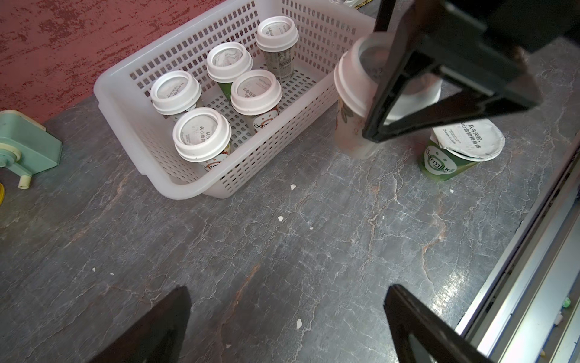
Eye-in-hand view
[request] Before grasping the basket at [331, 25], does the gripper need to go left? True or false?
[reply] False.
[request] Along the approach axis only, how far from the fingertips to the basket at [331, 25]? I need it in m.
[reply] 0.337
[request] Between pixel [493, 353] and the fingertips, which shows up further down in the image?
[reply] Pixel [493, 353].
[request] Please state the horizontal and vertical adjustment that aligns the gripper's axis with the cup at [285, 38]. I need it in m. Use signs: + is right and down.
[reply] (-0.005, -0.130)
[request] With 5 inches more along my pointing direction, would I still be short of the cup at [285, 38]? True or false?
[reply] True.
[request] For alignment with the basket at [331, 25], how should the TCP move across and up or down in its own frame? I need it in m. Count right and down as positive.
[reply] (0.070, -0.147)
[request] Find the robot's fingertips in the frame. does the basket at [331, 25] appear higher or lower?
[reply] Higher.
